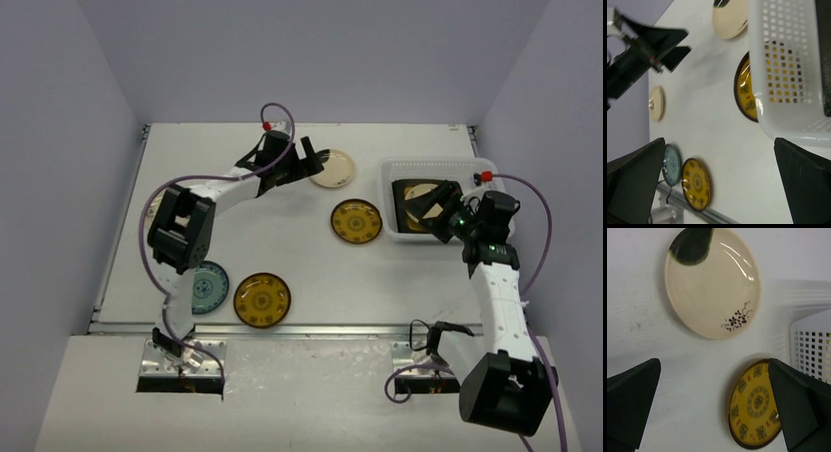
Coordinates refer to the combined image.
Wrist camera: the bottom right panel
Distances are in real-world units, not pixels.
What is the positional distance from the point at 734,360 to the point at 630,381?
7.46 inches

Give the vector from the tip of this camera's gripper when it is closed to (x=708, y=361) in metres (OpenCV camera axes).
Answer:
(-0.010, 0.011, 0.102)

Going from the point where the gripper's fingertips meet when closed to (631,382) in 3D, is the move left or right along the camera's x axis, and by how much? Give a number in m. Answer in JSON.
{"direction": "left", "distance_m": 0.045}

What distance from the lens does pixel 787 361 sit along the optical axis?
0.348m

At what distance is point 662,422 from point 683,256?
20.3cm

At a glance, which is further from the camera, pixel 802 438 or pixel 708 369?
pixel 708 369

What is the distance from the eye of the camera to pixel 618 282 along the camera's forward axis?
0.187 m

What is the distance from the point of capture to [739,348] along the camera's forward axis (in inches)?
11.04

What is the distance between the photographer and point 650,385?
0.424 feet

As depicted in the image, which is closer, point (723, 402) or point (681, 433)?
point (681, 433)

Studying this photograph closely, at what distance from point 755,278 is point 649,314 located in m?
0.168

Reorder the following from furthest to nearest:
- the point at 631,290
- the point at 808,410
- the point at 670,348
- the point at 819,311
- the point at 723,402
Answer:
the point at 819,311 > the point at 723,402 > the point at 670,348 > the point at 631,290 > the point at 808,410

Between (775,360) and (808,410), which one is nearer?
(808,410)

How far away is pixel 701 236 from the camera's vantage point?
8.95 inches

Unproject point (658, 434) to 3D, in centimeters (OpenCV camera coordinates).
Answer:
(-7.3, 11.4, 21.7)

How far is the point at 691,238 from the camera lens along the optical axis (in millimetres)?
220

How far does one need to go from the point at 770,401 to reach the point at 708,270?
243 mm

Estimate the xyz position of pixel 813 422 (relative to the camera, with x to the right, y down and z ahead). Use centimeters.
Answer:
(4.0, 3.5, 7.6)

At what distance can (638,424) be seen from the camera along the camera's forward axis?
11.0 cm

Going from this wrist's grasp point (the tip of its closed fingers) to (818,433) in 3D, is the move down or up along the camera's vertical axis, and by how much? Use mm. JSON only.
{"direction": "down", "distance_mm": 20}

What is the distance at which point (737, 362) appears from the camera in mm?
279

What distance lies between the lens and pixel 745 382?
11.28 inches

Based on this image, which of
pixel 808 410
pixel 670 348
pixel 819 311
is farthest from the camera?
pixel 819 311

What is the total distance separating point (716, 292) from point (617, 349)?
0.142m

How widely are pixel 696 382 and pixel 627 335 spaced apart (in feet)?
0.337

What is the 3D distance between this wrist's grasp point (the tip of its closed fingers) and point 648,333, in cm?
9.7

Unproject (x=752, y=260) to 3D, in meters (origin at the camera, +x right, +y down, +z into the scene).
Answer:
(0.049, -0.119, 0.273)
